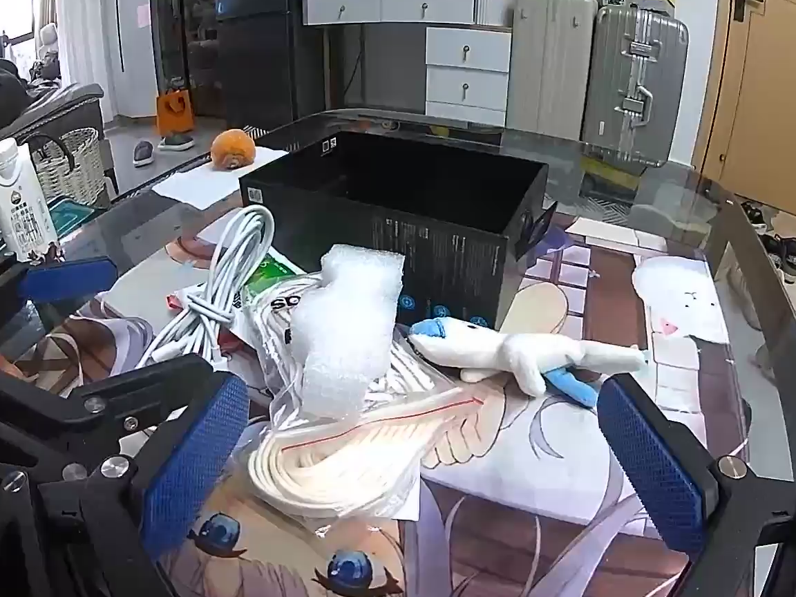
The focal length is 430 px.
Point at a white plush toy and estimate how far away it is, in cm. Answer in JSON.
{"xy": [531, 352], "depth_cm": 19.7}
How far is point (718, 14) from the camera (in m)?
1.308
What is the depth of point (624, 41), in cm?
120.8
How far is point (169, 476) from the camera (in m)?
0.063
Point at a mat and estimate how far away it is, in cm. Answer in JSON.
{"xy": [472, 562], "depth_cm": 13.4}
